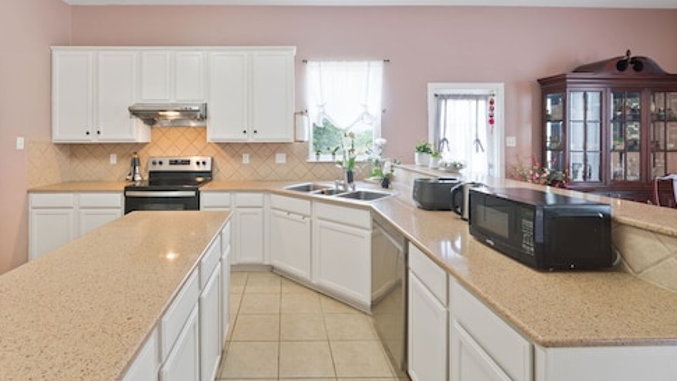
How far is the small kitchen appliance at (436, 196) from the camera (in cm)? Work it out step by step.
Edge pixels: (413, 183), (460, 183)
True span ≈ 30.0 cm
Apparent span = 460 - 413 = 47 px
Focal length ≈ 360 px
Distance from the camera = focal length × true span / apparent span = 360 × 30.0 / 47 = 229.8 cm
